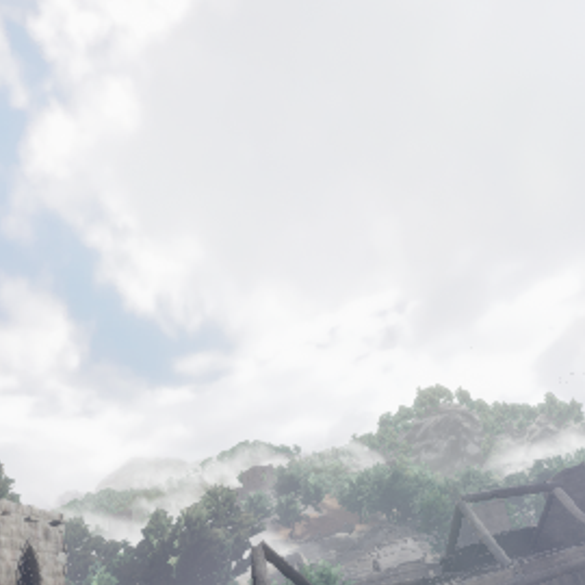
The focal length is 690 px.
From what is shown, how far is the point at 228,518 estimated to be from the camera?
74.2 m

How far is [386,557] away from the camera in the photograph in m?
84.1

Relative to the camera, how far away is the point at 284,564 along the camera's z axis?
3225 centimetres

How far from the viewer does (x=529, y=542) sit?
35.8 meters

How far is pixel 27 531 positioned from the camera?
30.8m

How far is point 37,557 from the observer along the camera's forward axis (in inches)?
1225

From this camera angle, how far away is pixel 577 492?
150 ft

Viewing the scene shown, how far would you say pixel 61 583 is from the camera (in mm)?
32673
